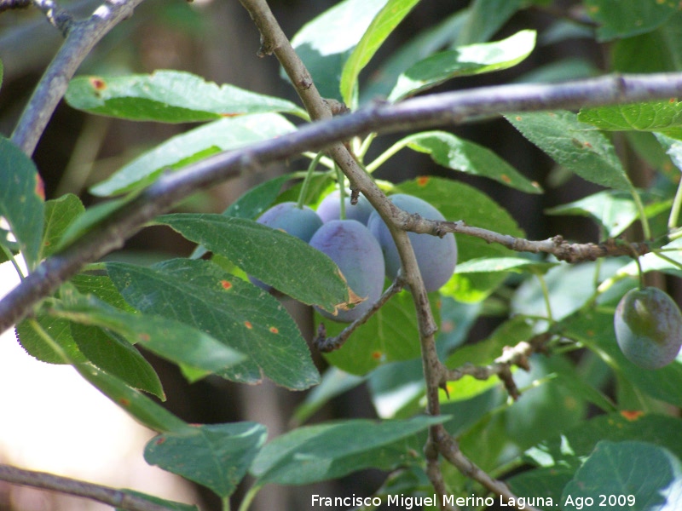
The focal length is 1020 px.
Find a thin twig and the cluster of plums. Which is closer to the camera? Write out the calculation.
Thin twig: pixel (502, 364), depth ≈ 32.3 cm
Cluster of plums: pixel (365, 244), depth ≈ 28.3 cm
Depths: 28.3 < 32.3
Closer to the camera: cluster of plums
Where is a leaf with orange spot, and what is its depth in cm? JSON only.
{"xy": [467, 158], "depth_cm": 32.9}
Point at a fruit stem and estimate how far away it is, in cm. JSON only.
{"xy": [308, 180], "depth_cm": 30.5}
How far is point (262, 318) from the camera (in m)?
0.253
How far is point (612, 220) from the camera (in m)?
0.362
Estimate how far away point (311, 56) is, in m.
0.352
